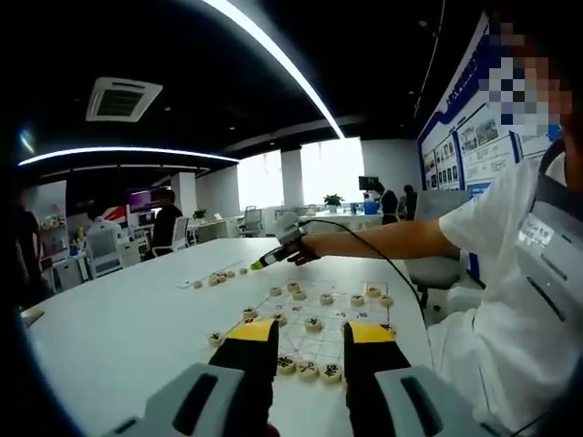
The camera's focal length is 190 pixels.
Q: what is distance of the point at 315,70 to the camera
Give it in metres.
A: About 2.007 metres from the camera.
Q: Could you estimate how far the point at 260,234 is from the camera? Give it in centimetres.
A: About 457.6 centimetres from the camera.
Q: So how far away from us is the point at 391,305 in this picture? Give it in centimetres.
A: I'd say 32.3 centimetres.
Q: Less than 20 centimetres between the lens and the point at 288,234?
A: no
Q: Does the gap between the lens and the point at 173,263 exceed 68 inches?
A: no
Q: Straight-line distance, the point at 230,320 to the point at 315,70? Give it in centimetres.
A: It's about 305.9 centimetres.
